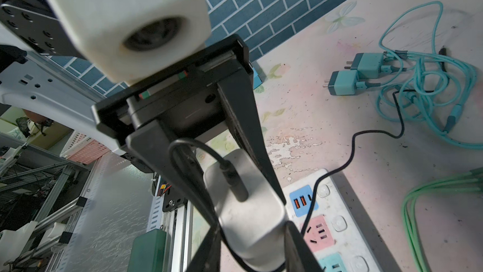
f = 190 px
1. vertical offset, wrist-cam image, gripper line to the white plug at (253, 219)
up: 0.7 centimetres
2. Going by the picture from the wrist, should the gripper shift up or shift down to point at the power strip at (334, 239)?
down
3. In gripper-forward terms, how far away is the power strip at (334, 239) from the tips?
8.3 centimetres
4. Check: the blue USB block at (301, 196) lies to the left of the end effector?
no
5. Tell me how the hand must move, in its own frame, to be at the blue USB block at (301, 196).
right: 7.9 centimetres, then down: 12.7 centimetres, then forward: 14.1 centimetres
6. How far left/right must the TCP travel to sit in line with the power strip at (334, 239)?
right: 10.6 centimetres
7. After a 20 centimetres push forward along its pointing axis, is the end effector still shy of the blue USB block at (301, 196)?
no
